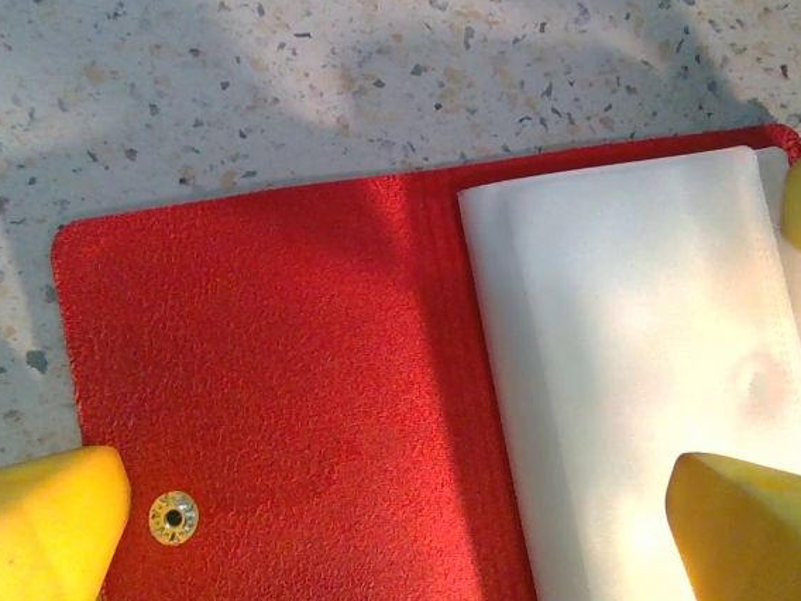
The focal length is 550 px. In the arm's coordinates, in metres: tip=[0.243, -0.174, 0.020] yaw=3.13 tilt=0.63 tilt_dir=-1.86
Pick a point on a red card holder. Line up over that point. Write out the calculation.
Red card holder: at (274, 367)
Going straight down, the gripper lands at: (384, 469)
Offset right in the image ≈ -0.021 m
Offset up in the image ≈ 0.020 m
Image right, in the arm's axes = (cos(yaw), sin(yaw)) = (cos(3.13), sin(3.13)) = (-1.000, 0.012)
Image up, in the arm's axes = (-sin(yaw), cos(yaw)) = (-0.012, -1.000)
Move = offset right · image right + offset up · image up = -0.021 · (-1.000, 0.012) + 0.020 · (-0.012, -1.000) = (0.021, -0.020) m
Goal = tip + move = (0.243, -0.174) + (0.021, -0.020) = (0.264, -0.194) m
Length of the move = √(0.021² + (-0.020)²) = 0.029 m
Lined up before the move (within 0.02 m)? 0.029 ≥ 0.02, so no
